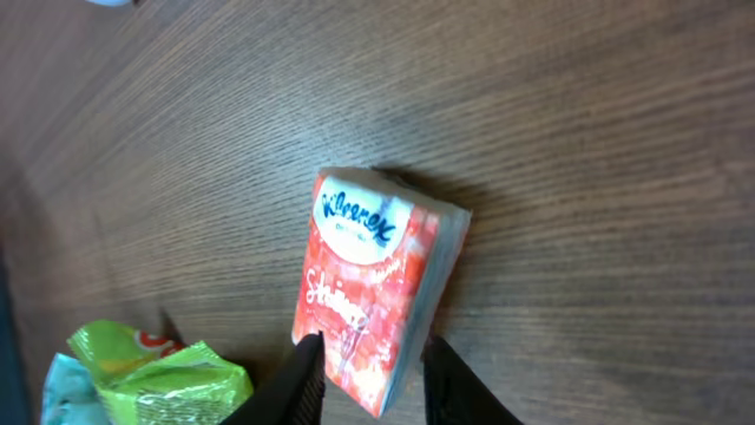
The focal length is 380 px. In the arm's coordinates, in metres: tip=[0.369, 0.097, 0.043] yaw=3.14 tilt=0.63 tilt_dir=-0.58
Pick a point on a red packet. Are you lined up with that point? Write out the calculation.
Red packet: pixel (386, 231)
Where the gripper would land, going straight down: (416, 320)
Offset right in the picture ~ -0.009 m
Offset up in the picture ~ 0.026 m
Picture right, in the arm's axes = (cos(yaw), sin(yaw)) = (cos(3.14), sin(3.14)) = (-1.000, 0.002)
Picture up, in the arm's axes = (-sin(yaw), cos(yaw)) = (-0.002, -1.000)
Move = offset right * picture right + offset up * picture up = -0.009 * (-1.000, 0.002) + 0.026 * (-0.002, -1.000) = (0.009, -0.026) m
Goal = tip + move = (0.369, 0.097) + (0.009, -0.026) = (0.378, 0.071) m
Length of the move = sqrt(0.009**2 + (-0.026)**2) = 0.028 m
Lined up (within 0.02 m)? 0.028 >= 0.02, so no
